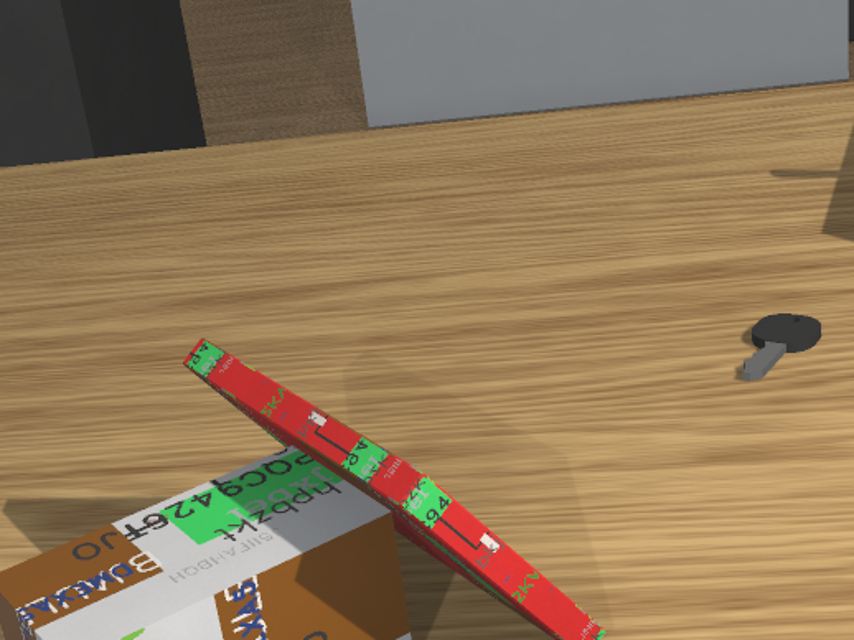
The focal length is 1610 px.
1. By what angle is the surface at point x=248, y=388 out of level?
Roughly 35 degrees
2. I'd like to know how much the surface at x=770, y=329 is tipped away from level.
Roughly 0 degrees
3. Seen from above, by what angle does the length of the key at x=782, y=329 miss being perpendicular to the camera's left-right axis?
Roughly 36 degrees
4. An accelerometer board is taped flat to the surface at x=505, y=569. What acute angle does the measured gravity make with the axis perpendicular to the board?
Roughly 90 degrees
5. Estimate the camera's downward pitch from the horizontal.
Roughly 24 degrees
